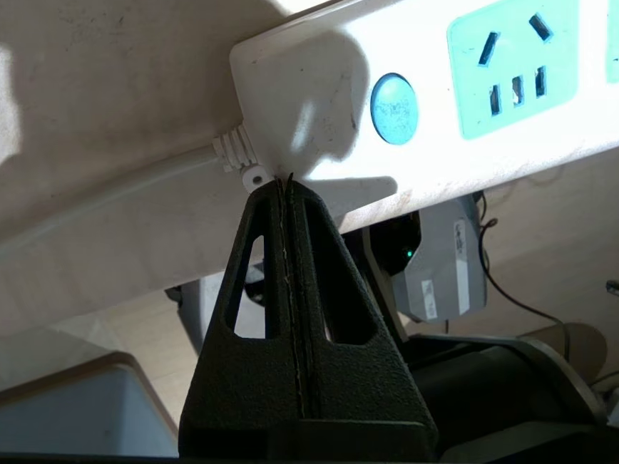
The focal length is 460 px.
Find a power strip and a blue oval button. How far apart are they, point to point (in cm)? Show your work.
Power strip: pixel (439, 140), depth ≈ 13.1 cm
Blue oval button: pixel (392, 102), depth ≈ 12.5 cm
Gap across the image ≈ 1.8 cm
Depth gap = 13.1 - 12.5 = 0.6 cm
Distance = sqrt(gap across the image^2 + depth gap^2) = sqrt(1.8^2 + 0.6^2) = 1.9 cm
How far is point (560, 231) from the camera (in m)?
1.126
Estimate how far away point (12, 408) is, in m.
1.082
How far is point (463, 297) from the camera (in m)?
0.860
